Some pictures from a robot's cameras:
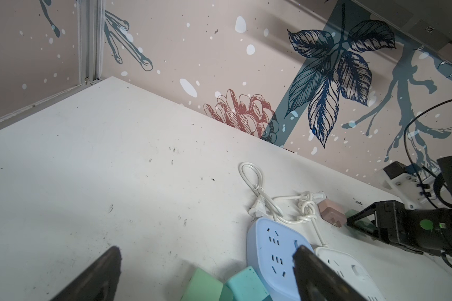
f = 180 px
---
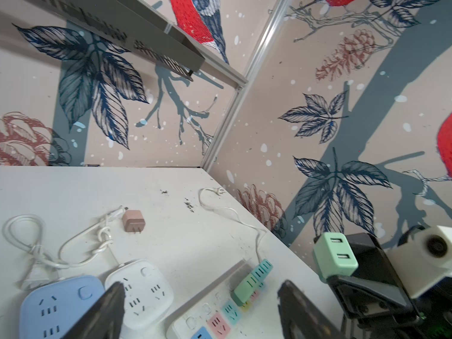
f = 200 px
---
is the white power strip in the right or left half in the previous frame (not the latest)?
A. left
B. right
B.

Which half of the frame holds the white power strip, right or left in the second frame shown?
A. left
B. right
A.

